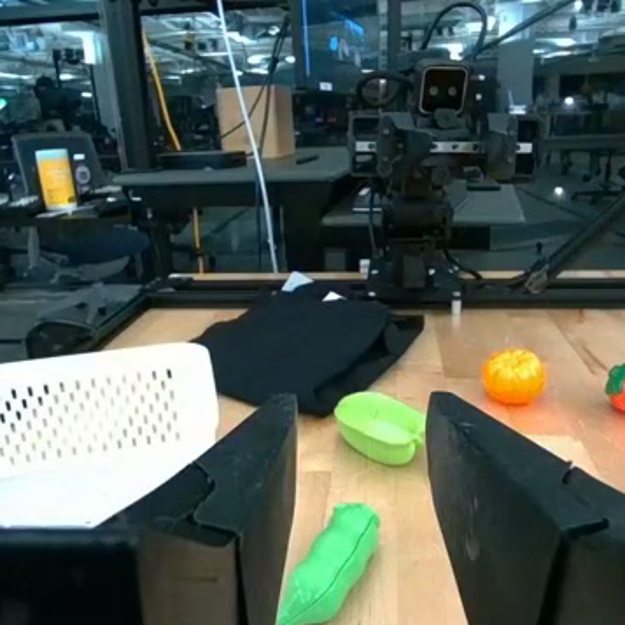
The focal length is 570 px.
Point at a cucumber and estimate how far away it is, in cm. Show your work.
Pixel: (330, 569)
Opposite edges: (306, 556), (352, 586)
Span in pixels = sqrt((352 - 306)^2 + (586 - 556)^2) = 55 px
Physical span: about 2.7 cm
Distance = focal length * physical span / span in pixels = 570 * 2.7 / 55 = 28.0 cm
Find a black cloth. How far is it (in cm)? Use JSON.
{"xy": [310, 349], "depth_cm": 57.6}
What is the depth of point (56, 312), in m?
3.25
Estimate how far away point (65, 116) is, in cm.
356.4
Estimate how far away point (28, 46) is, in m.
3.46
